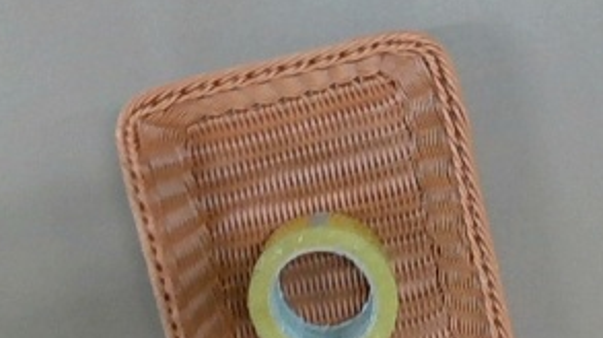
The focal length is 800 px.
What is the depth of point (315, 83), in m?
0.600
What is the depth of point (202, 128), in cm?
61.6
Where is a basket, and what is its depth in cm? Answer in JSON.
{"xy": [355, 128], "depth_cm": 61.4}
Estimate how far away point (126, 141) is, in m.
0.566
